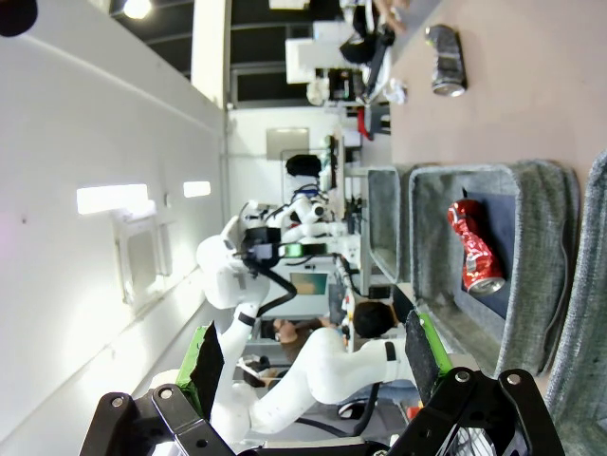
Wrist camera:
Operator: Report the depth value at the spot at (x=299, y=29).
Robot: That's 5.28 meters.
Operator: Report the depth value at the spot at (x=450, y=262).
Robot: That's 0.53 meters.
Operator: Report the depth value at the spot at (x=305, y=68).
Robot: That's 4.72 meters.
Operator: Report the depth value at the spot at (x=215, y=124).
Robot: That's 5.22 meters.
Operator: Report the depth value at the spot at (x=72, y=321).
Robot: That's 1.86 meters.
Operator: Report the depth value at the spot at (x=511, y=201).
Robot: That's 0.36 meters.
